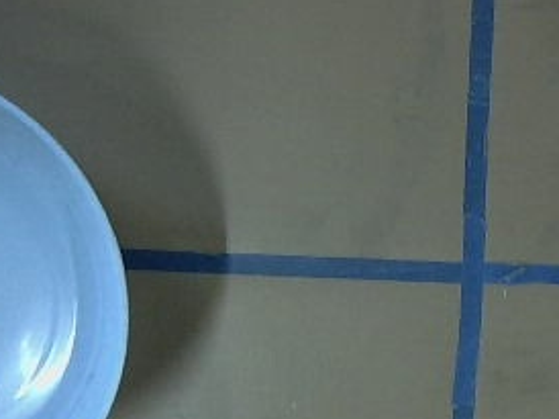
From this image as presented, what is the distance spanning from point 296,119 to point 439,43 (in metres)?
0.072

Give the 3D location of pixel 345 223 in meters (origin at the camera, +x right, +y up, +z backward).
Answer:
(0.030, -0.006, -0.431)

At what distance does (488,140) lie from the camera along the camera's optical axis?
1.371 feet

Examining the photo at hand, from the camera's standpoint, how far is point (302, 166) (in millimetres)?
431

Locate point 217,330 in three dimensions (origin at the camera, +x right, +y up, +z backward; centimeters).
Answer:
(-2.8, -5.6, -44.4)

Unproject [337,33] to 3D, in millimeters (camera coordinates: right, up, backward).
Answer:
(26, 78, -423)

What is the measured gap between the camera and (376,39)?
1.380 ft

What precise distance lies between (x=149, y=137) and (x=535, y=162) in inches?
6.85

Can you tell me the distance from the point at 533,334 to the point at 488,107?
0.346 ft

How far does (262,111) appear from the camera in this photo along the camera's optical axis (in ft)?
1.414

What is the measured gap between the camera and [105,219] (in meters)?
0.419

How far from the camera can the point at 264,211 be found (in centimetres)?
43.5

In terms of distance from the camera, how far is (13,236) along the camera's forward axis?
44.2 cm

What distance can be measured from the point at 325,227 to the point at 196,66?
3.62 inches

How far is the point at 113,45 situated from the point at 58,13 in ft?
0.092

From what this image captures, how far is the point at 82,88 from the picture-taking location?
1.447ft

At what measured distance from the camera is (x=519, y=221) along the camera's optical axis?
41.9 centimetres

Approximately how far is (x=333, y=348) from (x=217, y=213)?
0.081 m
